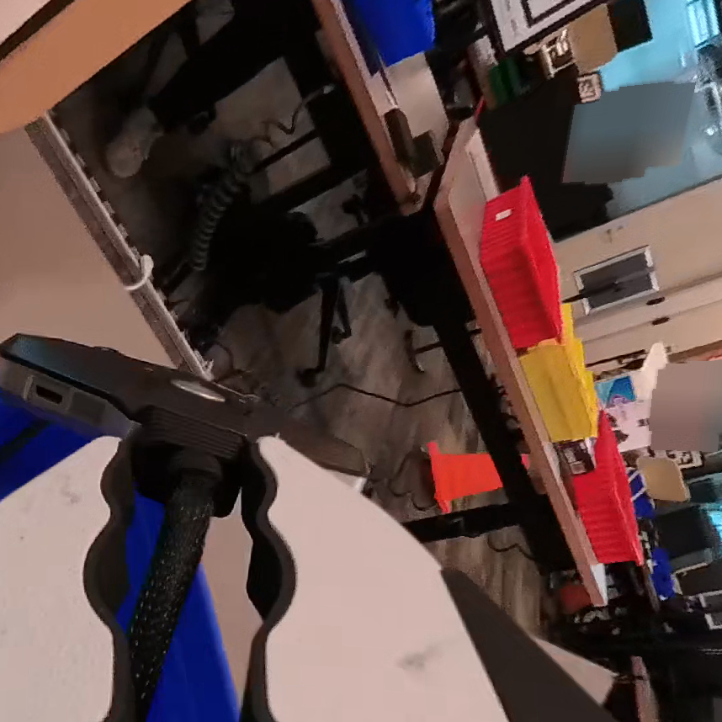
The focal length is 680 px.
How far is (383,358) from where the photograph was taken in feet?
11.21

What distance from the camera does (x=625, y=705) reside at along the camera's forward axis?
2997 mm

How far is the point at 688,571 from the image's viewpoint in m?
5.31

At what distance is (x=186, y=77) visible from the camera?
1841 millimetres

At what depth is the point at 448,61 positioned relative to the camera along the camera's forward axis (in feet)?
11.46

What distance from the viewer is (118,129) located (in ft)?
6.18

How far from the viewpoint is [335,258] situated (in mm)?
2019

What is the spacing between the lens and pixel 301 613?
8.2 cm
